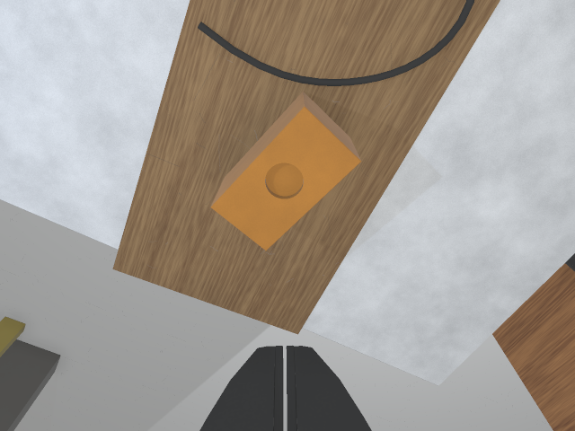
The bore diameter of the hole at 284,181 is 28 millimeters.
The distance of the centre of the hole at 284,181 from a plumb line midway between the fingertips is 17 millimeters.
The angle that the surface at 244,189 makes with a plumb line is 90 deg.
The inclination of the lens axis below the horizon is 64 deg.
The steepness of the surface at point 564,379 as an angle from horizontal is 90 deg.
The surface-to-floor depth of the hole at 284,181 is 5 millimeters.
